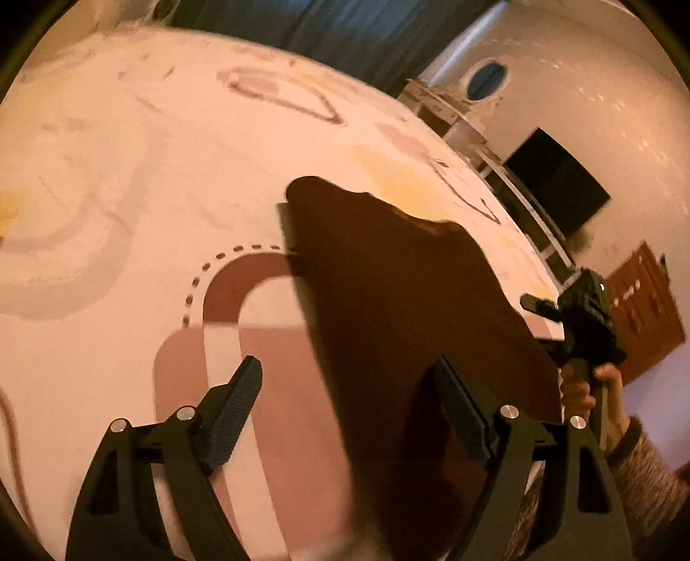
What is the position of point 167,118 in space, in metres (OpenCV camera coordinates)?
(-0.194, -0.185, 0.190)

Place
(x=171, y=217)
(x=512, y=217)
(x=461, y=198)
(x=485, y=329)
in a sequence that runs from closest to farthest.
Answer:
(x=171, y=217), (x=485, y=329), (x=461, y=198), (x=512, y=217)

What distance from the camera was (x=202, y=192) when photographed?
0.530ft

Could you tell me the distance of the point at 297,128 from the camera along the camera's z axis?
0.31m

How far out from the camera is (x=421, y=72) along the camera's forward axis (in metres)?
2.15

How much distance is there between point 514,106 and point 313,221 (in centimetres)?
266.5

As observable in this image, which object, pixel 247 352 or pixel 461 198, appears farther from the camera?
pixel 461 198

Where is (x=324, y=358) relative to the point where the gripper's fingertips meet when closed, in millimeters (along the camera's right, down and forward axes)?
(-12, 3, 11)

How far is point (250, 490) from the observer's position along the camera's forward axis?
0.08 meters

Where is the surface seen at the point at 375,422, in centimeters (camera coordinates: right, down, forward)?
(1.4, 6.6, 11.9)

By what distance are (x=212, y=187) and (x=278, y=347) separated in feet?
0.43

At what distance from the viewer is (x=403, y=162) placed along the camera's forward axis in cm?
45.2

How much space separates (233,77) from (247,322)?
1.639 feet

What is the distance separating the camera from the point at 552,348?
23.9 centimetres

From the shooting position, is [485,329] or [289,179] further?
[289,179]

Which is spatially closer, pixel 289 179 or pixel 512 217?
pixel 289 179

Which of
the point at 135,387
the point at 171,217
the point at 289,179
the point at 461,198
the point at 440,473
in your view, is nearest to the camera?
the point at 135,387

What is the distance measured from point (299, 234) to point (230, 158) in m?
0.11

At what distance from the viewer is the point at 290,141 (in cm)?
27.5

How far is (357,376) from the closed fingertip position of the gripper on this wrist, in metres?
0.01

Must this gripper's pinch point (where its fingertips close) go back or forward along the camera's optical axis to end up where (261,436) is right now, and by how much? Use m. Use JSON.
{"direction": "back", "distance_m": 0.030}

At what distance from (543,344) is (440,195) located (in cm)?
31.3

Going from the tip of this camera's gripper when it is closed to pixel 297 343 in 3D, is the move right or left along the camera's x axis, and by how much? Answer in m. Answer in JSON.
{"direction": "left", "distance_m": 0.027}

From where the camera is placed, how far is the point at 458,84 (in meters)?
2.03

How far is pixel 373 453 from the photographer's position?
0.11 m

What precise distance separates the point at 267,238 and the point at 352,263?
61 millimetres

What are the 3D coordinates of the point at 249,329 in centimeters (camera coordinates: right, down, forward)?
(-5.0, 2.1, 12.8)
